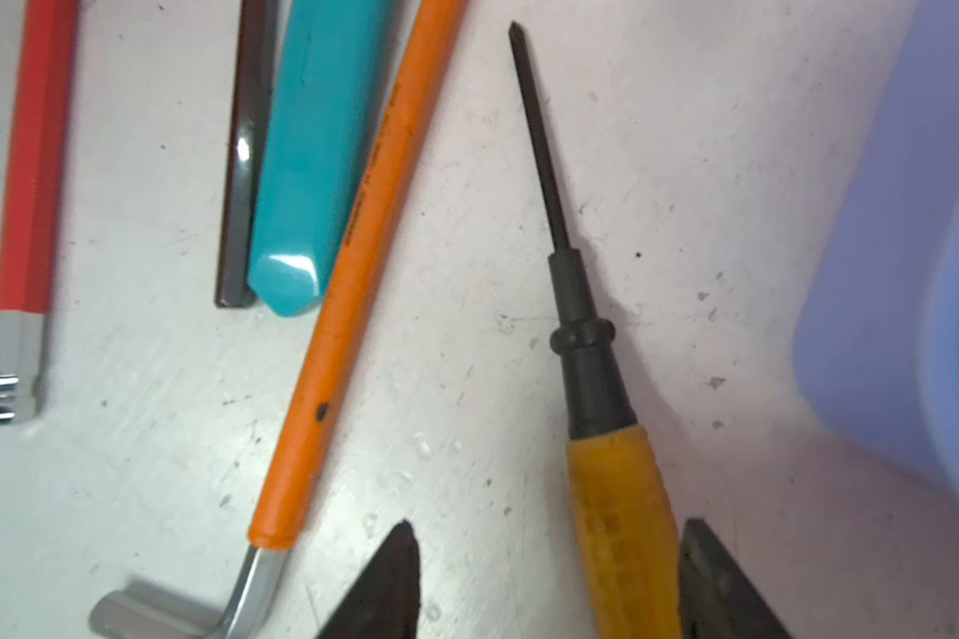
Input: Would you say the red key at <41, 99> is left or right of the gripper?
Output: left
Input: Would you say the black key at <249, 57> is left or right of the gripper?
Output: left
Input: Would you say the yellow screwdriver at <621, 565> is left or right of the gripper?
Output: right
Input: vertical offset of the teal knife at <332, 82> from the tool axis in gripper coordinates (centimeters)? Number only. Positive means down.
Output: -5.9
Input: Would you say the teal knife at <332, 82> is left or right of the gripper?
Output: left
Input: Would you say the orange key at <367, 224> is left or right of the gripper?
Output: left
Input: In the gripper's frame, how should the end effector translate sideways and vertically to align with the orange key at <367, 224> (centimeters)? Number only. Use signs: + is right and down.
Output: -4.3, -2.9
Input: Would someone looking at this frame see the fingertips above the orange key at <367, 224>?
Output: no
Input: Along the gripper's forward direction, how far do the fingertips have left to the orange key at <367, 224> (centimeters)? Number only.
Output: 6.6
